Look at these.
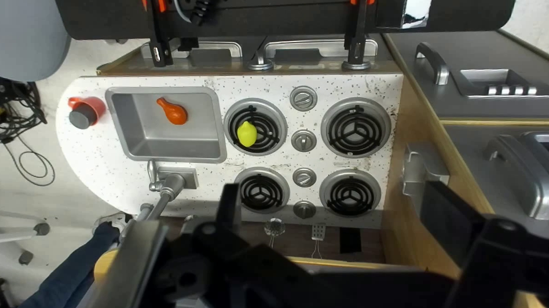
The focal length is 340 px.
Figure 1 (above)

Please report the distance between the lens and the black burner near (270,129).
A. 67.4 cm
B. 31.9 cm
A.
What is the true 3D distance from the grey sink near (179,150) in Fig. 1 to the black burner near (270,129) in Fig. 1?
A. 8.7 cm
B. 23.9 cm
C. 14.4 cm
B.
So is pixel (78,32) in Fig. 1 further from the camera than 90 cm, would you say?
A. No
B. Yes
A.
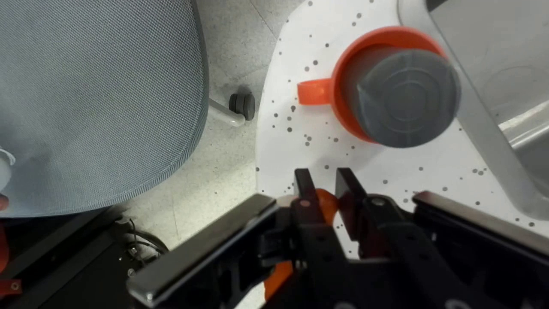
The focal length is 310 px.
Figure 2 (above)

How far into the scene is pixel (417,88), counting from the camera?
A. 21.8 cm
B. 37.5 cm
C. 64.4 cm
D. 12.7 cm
D.
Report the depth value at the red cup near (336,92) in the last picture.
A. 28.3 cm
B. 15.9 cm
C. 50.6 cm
B.
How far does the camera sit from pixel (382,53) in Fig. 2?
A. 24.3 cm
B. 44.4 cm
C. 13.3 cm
C.
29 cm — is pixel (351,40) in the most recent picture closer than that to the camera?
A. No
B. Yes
B.
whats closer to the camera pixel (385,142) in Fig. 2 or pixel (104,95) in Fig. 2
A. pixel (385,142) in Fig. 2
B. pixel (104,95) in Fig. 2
A.
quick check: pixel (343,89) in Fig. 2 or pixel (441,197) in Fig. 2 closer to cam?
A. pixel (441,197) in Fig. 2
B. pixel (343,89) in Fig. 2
A.
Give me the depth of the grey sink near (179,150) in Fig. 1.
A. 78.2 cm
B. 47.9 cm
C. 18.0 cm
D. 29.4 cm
A.
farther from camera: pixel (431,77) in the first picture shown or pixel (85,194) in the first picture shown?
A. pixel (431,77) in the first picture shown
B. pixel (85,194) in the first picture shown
B.
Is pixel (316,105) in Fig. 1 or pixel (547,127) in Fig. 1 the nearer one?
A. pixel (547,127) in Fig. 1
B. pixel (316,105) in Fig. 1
A.
